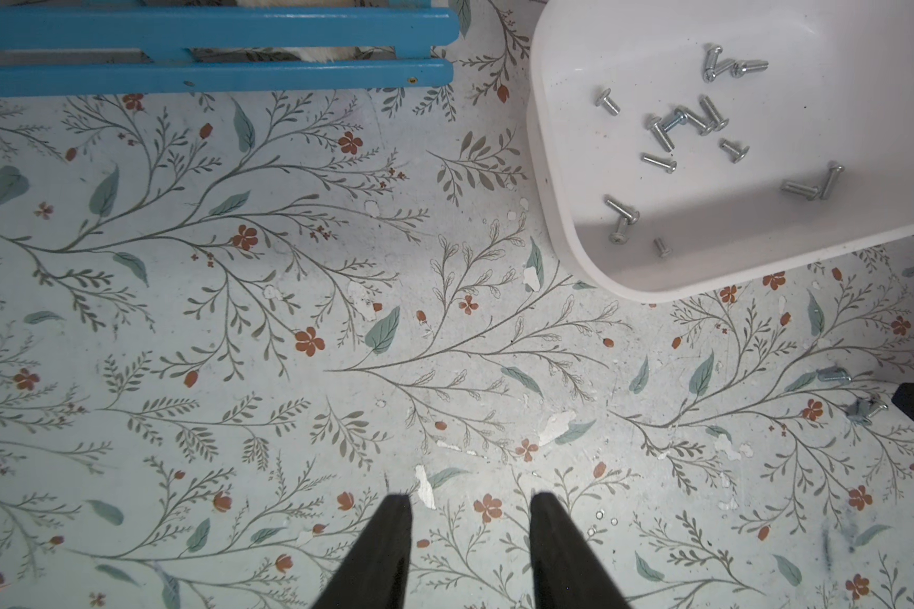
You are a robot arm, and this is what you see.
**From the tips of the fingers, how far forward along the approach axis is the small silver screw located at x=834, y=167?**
approx. 201 mm

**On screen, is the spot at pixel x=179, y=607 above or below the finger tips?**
below

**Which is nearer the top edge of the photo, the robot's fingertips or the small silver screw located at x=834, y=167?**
the small silver screw located at x=834, y=167

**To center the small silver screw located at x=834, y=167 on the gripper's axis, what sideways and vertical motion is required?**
right: 250 mm, then up: 62 mm

